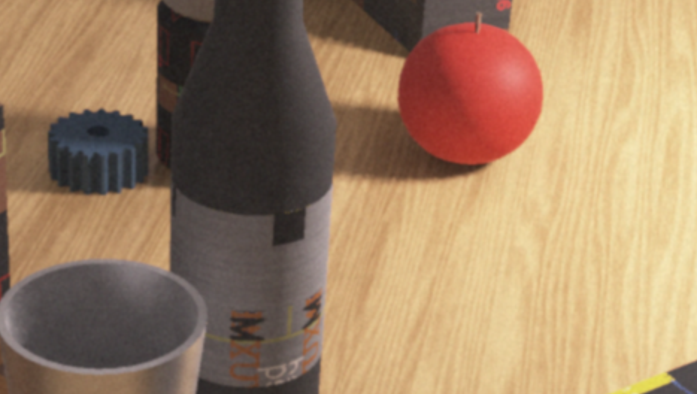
Weighing the spot at x=558, y=158 against the bottle at pixel x=254, y=181 for camera distance, the nearer is the bottle at pixel x=254, y=181.
The Euclidean distance from the spot at x=503, y=51 to the bottle at pixel x=254, y=181 measures 11.4 inches.
In terms of distance to the camera, between the gear at pixel x=97, y=151 and the spot at x=17, y=297 the larger belongs to the gear at pixel x=97, y=151.
The spot at x=18, y=263 lies at roughly 33.7 inches from the camera.
The image puts the spot at x=475, y=230 at a depth of 35.7 inches.
In this image, the depth of the spot at x=442, y=275 is roughly 34.2 inches.
